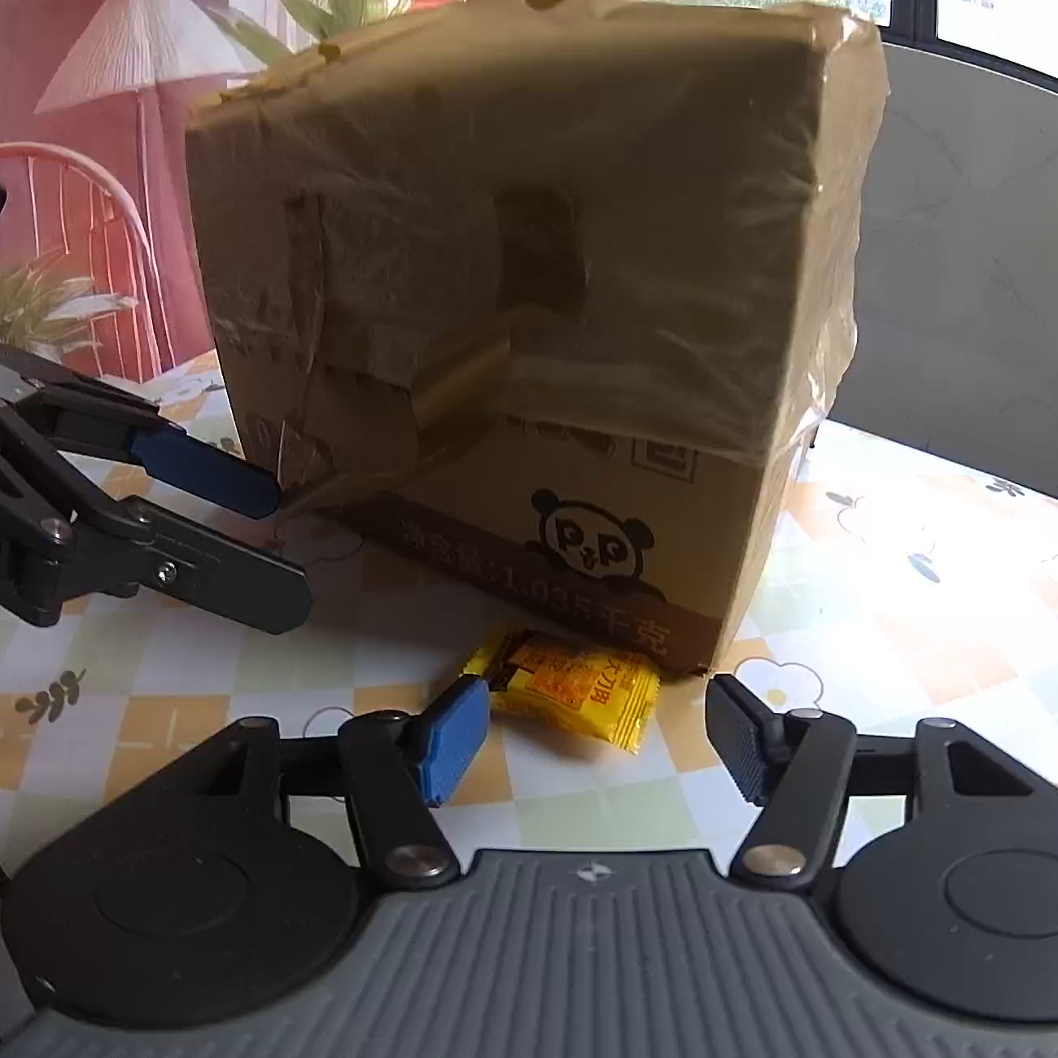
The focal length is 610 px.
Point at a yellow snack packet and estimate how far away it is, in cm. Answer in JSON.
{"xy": [596, 692], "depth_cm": 20.7}
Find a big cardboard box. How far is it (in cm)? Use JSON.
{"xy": [527, 273], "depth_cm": 16.0}
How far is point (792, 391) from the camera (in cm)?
15.4
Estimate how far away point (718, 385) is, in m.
0.155
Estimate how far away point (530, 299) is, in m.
0.165
